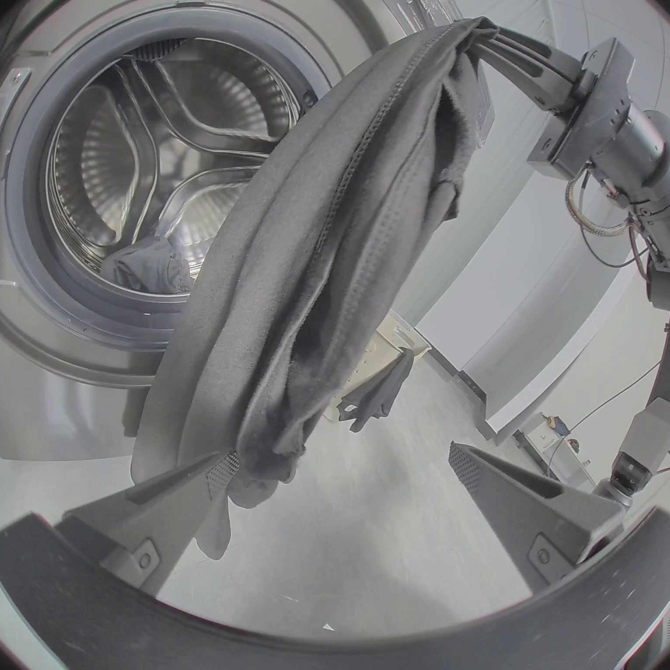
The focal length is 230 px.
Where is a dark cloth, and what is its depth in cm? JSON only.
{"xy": [372, 398], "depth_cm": 59.8}
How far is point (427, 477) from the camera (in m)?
0.753
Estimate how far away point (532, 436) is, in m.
1.721
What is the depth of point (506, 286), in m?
1.907
